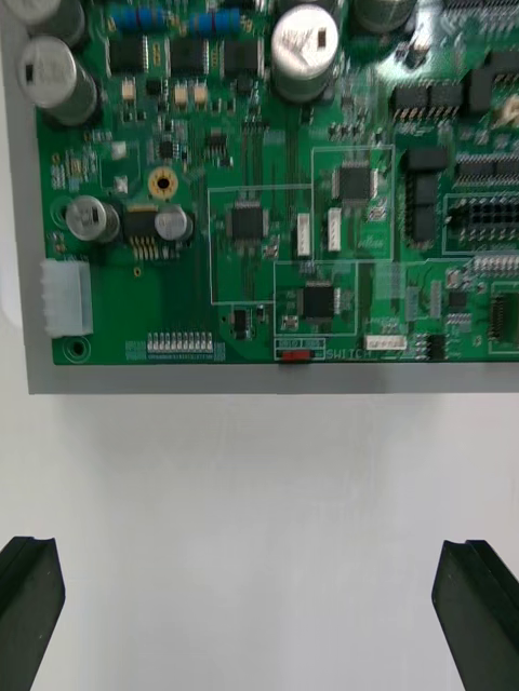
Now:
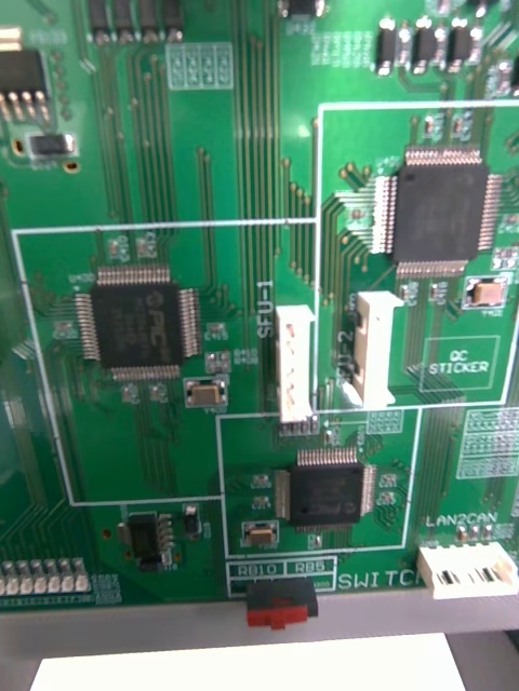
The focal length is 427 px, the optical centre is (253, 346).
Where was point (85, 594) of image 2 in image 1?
[210, 354]
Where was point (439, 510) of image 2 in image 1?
[371, 314]
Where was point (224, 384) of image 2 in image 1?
[277, 248]
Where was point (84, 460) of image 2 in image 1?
[219, 281]
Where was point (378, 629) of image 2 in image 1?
[348, 388]
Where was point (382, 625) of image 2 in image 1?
[349, 385]
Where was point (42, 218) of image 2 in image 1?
[219, 184]
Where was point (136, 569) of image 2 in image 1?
[234, 339]
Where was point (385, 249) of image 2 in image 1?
[337, 196]
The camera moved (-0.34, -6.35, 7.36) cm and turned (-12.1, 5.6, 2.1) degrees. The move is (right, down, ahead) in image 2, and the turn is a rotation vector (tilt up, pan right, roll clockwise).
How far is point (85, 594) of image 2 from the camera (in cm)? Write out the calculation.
Match in image 1: (210, 354)
Lens distortion: small
Without the rotation = (210, 354) rotated by (12.1, -5.6, -2.1) degrees = (165, 265)
Parallax in y = 265 - 594 = -329 px
Pixels from centre = 265 - 346 = -81 px
Depth = (focal length * move down - pixels from centre * move ahead) / parallax = (427 * (-6.35) - (-81) * 7.36) / (-329) = (-2711.45 - (-596.16)) / (-329) = -2115.29 / (-329) = 6.4 cm
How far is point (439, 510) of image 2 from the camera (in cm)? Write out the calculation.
Match in image 1: (371, 314)
Lens distortion: small
Without the rotation = (371, 314) rotated by (12.1, -5.6, -2.1) degrees = (328, 218)
Parallax in y = 218 - 510 = -292 px
Pixels from centre = 218 - 346 = -128 px
Depth = (focal length * move down - pixels from centre * move ahead) / parallax = (427 * (-6.35) - (-128) * 7.36) / (-292) = (-2711.45 - (-942.08)) / (-292) = -1769.37 / (-292) = 6.1 cm
